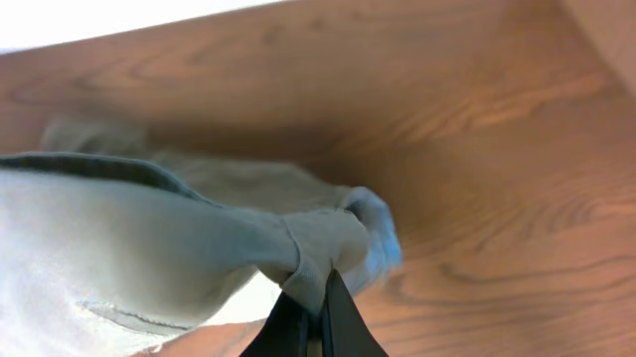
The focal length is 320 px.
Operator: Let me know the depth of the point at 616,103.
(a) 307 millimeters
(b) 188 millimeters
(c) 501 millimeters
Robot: c
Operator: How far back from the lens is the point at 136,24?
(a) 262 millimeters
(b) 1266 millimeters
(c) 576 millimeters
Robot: c
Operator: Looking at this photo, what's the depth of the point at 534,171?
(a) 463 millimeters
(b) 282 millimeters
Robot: a
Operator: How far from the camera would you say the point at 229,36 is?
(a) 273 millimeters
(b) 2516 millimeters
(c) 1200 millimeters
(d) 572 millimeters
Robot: d
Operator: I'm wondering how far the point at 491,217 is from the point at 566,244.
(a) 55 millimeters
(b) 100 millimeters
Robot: b
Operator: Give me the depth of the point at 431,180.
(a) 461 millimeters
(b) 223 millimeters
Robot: a
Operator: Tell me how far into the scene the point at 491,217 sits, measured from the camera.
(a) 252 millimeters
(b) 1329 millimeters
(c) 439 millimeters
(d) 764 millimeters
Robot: c
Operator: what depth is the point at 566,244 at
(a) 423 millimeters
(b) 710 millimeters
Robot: a
